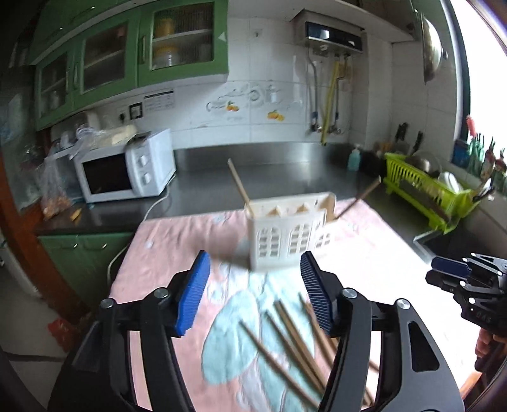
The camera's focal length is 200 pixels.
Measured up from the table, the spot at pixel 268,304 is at 0.0 inches.
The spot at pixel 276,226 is 4.8 inches above the table.
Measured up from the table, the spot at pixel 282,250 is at 2.3 inches.
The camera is 12.7 inches above the table.
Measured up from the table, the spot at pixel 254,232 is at 4.3 inches.
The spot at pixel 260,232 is 4.3 inches above the table.
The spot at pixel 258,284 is 0.0 inches above the table.
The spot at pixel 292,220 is 5.2 inches above the table.
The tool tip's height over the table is 9.1 inches.
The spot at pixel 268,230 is 4.5 inches above the table.
